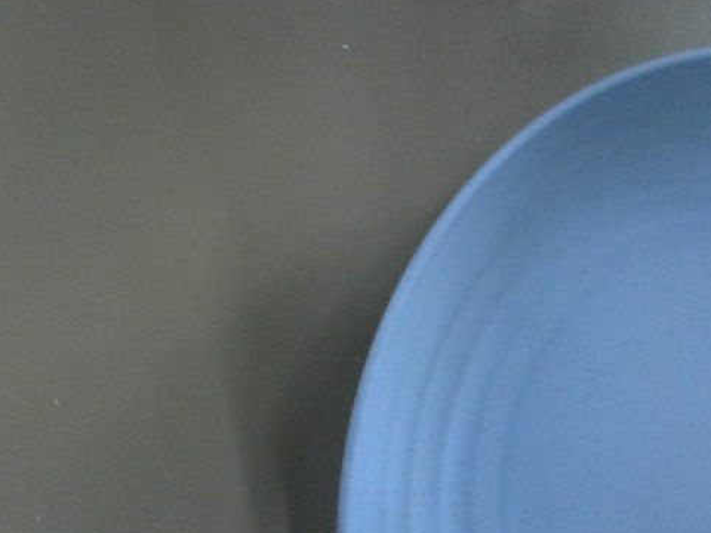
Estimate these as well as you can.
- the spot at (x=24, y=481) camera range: 15.5 cm
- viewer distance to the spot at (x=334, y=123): 17.6 cm
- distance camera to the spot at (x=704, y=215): 19.3 cm
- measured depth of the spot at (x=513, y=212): 16.9 cm
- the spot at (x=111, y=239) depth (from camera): 16.2 cm
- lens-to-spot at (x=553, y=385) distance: 18.1 cm
